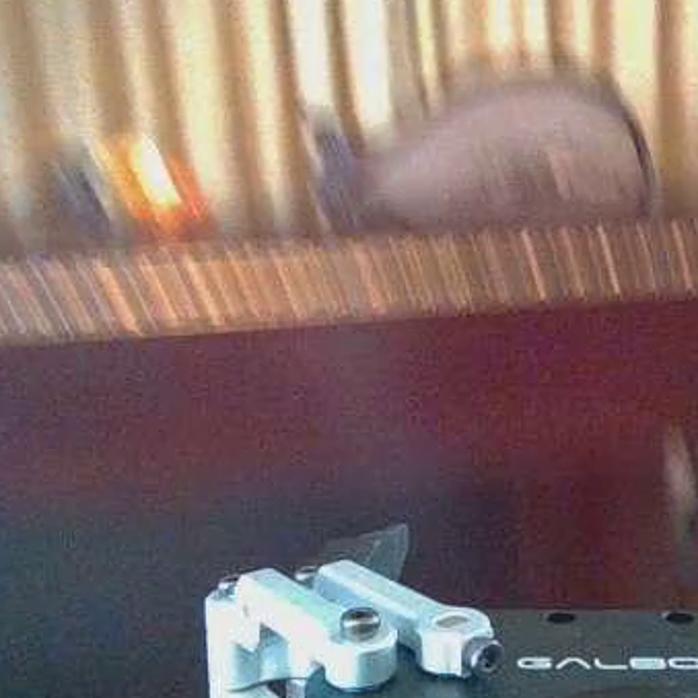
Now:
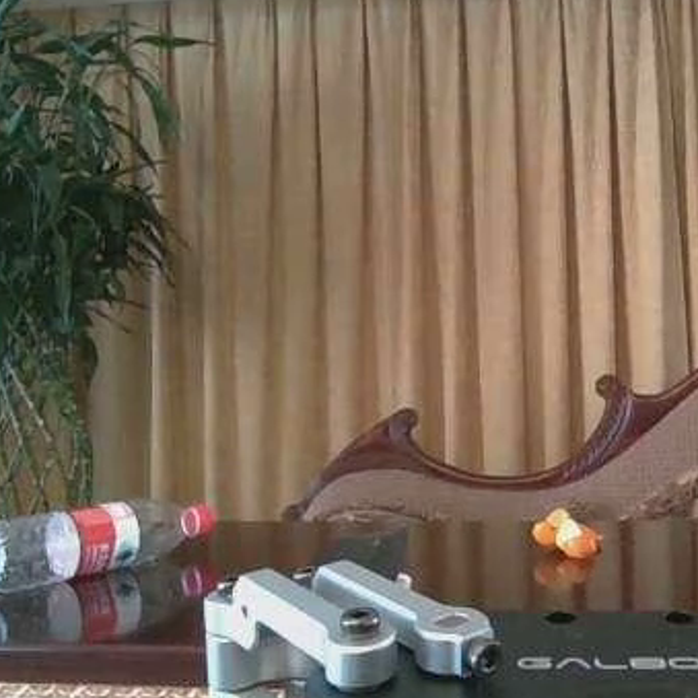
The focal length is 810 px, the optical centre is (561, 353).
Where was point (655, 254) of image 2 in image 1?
out of view
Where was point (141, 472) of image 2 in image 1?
out of view
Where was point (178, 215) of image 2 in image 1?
out of view
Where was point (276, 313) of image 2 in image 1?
out of view
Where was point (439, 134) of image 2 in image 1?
out of view
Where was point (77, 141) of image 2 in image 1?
out of view
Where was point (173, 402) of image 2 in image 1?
out of view
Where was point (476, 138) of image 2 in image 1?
out of view
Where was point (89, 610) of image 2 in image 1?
out of view
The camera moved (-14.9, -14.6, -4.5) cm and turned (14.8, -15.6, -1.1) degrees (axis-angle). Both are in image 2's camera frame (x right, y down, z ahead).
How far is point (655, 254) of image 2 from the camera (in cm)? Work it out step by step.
Same point in image 1: out of view, so can't triangulate
Depth by eye ≈ 262.2 cm
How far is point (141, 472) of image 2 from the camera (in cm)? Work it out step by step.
Same point in image 1: out of view, so can't triangulate
Depth by eye ≈ 282.6 cm
